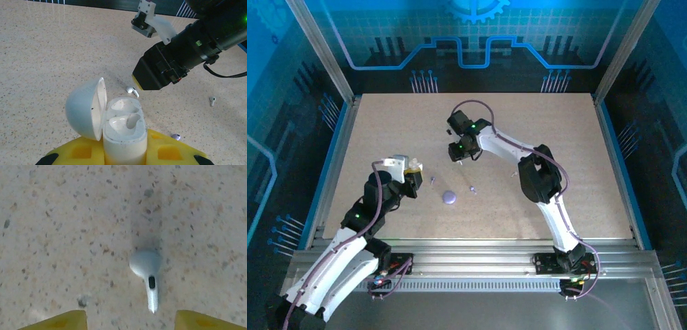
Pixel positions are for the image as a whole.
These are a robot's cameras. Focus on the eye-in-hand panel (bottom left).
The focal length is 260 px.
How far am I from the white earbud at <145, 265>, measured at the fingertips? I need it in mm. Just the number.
45
